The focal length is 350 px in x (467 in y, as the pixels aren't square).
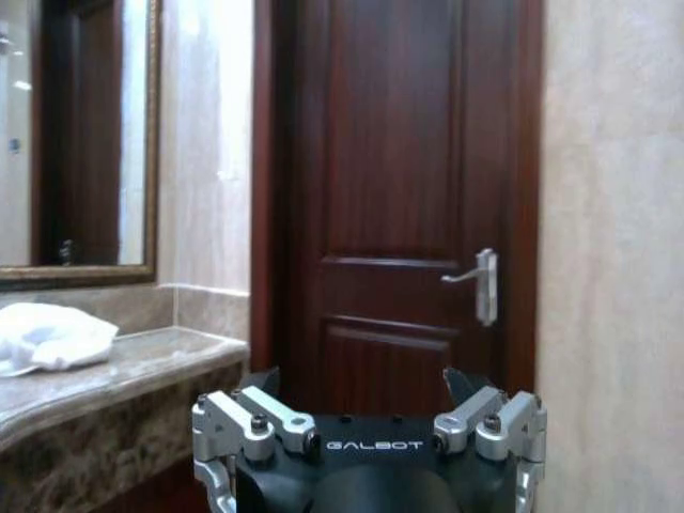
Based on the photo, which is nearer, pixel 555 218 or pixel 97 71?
pixel 555 218

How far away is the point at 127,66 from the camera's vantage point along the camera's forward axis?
146.9cm

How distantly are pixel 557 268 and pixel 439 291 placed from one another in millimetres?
302

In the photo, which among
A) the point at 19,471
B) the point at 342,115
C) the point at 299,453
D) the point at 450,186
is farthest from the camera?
the point at 342,115

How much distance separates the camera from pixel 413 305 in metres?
1.02

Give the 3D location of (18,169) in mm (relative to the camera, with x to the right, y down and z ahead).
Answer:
(-1764, -363, 1856)

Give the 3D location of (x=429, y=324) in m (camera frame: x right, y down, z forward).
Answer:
(0.238, 0.139, 1.003)

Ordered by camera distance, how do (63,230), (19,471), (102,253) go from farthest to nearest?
(63,230)
(102,253)
(19,471)

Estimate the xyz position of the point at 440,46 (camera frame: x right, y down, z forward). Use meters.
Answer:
(0.268, -0.456, 0.988)

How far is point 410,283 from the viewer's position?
40.47 inches

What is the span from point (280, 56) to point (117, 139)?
2.805 feet

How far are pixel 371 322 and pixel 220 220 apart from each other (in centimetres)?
60.2

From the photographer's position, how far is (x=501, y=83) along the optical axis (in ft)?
3.00

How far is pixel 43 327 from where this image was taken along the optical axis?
819 mm

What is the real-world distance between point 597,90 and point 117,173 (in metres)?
1.71

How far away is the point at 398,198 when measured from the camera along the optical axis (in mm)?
1047

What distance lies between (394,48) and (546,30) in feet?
1.37

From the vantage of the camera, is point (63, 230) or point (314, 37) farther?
point (63, 230)

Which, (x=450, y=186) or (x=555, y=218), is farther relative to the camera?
(x=450, y=186)

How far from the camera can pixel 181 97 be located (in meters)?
1.35

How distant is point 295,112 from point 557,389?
98.6cm

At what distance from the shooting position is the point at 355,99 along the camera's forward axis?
111.0 centimetres

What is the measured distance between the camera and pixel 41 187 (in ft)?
5.89
